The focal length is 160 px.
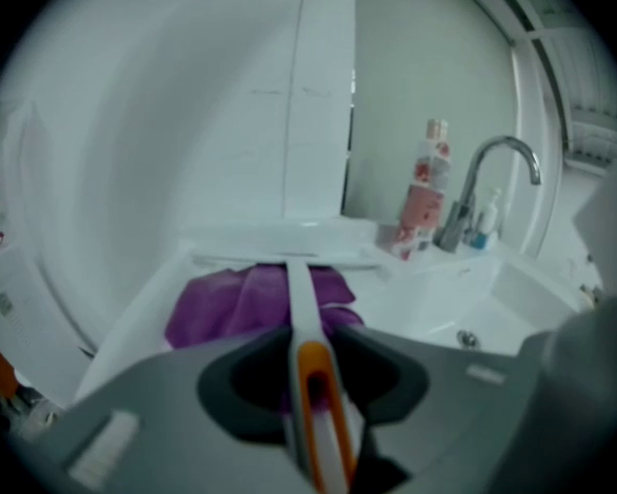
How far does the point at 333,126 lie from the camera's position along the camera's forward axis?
0.212m

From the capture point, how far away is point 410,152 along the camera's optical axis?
0.380 metres

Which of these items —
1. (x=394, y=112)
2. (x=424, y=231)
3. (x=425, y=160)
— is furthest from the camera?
(x=394, y=112)

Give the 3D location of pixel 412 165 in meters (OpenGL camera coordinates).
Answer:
(0.313, 0.246, -0.398)

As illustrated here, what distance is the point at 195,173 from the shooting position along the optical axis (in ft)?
0.663

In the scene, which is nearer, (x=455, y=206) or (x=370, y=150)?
(x=455, y=206)

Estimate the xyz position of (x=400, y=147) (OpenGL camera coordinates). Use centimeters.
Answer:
(26.2, 28.3, -37.1)

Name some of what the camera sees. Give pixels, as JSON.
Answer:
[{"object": "purple cloth", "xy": [219, 305]}, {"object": "squeegee", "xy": [295, 283]}]

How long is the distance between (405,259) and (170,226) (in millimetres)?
384

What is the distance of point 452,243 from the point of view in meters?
0.257

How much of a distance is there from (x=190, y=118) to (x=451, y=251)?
1.684 ft

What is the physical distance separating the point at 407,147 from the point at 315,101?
347mm

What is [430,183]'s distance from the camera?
0.551ft

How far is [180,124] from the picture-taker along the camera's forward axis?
0.517 feet

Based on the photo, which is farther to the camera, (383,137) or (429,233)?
(383,137)

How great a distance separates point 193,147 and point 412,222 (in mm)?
332

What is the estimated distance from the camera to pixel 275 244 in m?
0.199

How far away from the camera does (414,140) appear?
14.50 inches
